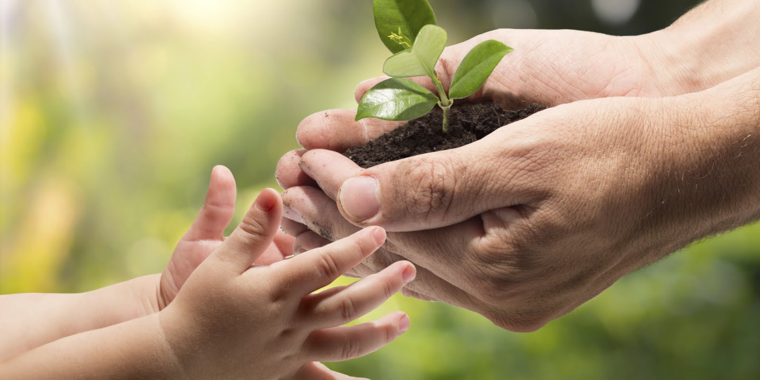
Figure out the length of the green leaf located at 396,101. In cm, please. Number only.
3.1

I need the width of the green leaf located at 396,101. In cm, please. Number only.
1.7

